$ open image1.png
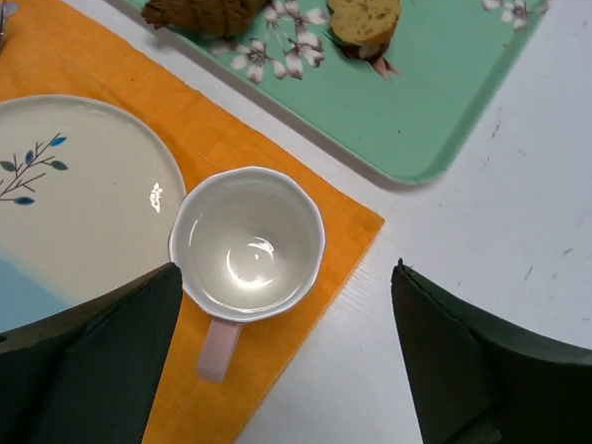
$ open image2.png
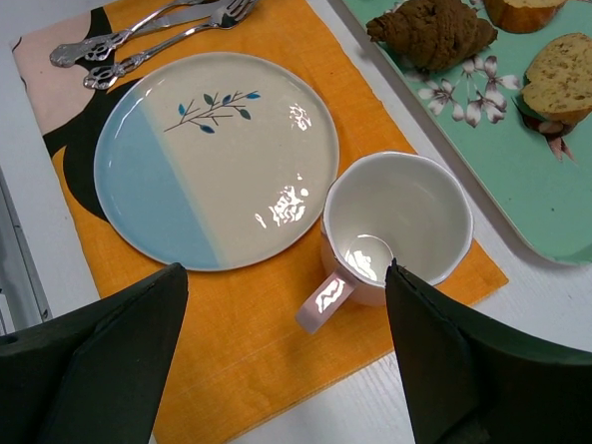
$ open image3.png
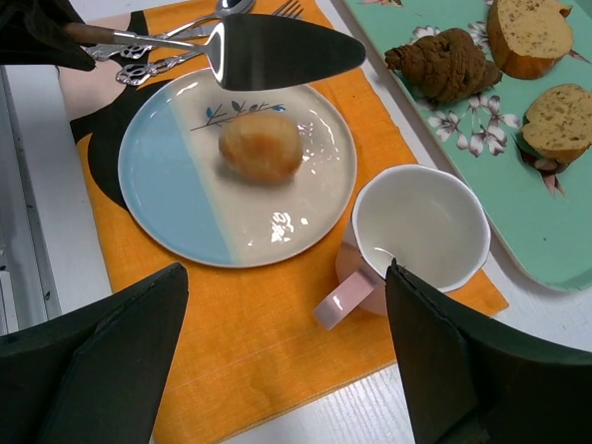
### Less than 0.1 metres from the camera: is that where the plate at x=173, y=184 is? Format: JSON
{"answer": false}

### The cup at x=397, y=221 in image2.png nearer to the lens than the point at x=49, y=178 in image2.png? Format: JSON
{"answer": true}

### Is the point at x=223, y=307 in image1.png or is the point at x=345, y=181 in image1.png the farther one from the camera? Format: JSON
{"answer": "point at x=345, y=181 in image1.png"}

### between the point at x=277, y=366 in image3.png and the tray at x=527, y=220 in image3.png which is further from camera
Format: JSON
{"answer": "tray at x=527, y=220 in image3.png"}

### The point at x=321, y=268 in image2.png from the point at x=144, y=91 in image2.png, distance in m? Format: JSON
{"answer_m": 0.228}

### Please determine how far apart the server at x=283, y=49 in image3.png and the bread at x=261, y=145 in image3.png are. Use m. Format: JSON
{"answer_m": 0.072}

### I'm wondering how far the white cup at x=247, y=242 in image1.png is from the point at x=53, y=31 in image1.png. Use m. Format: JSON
{"answer_m": 0.246}

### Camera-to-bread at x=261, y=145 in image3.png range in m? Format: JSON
{"answer_m": 0.309}

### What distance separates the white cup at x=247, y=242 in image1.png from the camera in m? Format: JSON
{"answer_m": 0.294}

